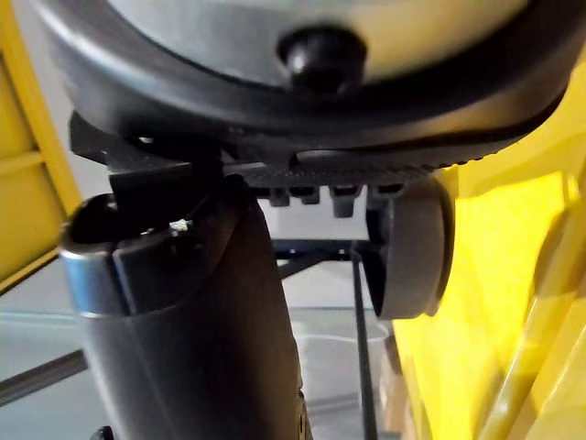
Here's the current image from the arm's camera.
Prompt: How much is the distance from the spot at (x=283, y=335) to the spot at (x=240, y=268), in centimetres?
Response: 2.8 centimetres

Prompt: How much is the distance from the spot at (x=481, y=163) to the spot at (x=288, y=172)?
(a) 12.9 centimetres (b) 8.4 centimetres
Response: (a)

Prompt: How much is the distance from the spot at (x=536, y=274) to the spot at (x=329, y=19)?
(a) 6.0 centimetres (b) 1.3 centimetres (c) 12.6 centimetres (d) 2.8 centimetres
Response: (c)

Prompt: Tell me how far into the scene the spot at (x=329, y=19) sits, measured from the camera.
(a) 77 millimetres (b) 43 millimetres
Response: (b)

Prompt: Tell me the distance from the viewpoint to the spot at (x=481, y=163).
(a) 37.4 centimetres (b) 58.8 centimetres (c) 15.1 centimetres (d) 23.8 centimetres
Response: (c)

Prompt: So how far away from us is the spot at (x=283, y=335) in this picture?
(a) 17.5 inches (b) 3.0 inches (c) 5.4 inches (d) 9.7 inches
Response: (b)

